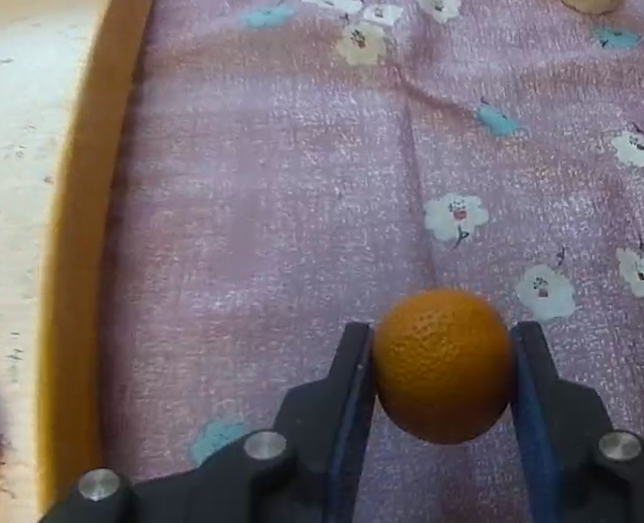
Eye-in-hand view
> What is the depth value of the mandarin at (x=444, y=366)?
The mandarin at (x=444, y=366) sits about 4.0 in away.
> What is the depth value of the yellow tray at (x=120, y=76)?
The yellow tray at (x=120, y=76) sits about 7.4 in away.
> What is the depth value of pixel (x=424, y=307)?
Pixel (x=424, y=307) sits about 4.2 in away.
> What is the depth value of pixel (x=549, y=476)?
Pixel (x=549, y=476) sits about 2.9 in away.
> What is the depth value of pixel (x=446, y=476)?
Pixel (x=446, y=476) sits about 5.7 in away.
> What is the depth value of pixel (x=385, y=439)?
Pixel (x=385, y=439) sits about 5.9 in away.
